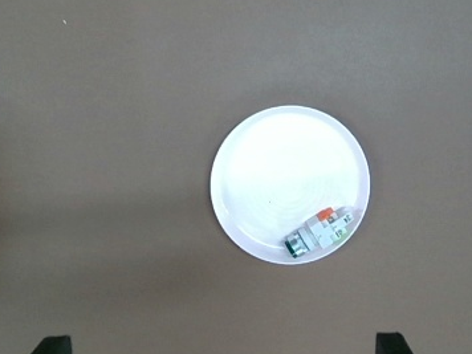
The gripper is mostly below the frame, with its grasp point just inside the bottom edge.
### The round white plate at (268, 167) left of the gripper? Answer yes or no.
No

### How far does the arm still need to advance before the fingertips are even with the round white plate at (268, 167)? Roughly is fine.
18 in

